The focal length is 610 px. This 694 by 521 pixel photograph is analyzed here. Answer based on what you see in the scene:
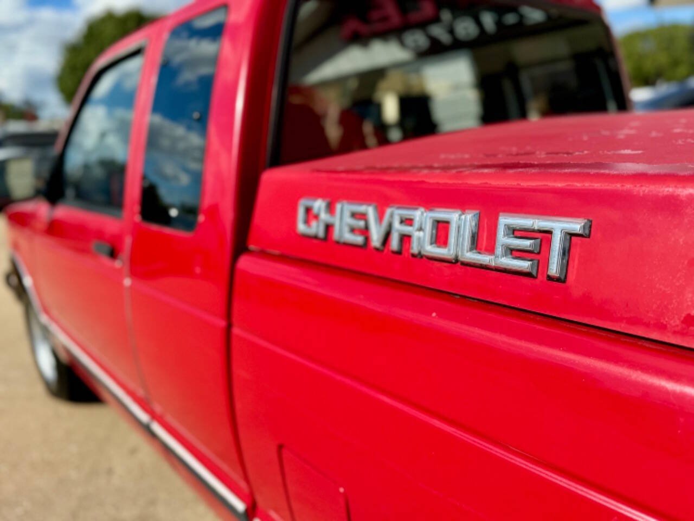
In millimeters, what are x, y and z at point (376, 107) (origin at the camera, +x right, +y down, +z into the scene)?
(197, -1035, 4164)

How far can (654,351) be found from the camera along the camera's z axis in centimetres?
81

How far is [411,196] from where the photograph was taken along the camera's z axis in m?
1.12

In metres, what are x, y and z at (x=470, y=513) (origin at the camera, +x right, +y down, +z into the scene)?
(0.20, 0.41, 1.00)

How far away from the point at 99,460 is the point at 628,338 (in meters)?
2.78

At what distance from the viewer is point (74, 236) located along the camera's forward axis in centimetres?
258

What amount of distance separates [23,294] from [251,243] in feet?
9.57

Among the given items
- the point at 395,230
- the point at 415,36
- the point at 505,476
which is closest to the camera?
the point at 505,476

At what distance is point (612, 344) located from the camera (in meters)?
0.85

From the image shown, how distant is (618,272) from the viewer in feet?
2.77

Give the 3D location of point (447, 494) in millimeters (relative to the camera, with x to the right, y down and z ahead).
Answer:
(169, 394, 1035)

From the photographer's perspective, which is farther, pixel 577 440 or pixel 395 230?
pixel 395 230

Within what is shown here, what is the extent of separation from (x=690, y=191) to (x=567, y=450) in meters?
0.39

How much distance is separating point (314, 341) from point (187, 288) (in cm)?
58

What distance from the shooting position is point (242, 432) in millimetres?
1574

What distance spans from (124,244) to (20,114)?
292 feet

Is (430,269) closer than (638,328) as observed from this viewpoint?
No

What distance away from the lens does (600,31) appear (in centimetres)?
298

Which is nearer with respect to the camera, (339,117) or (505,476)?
(505,476)

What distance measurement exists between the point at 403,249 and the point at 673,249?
464 mm

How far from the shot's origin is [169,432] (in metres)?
2.10

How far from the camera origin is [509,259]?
96cm

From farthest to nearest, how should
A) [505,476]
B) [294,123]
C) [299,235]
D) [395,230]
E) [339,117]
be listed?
[339,117] → [294,123] → [299,235] → [395,230] → [505,476]
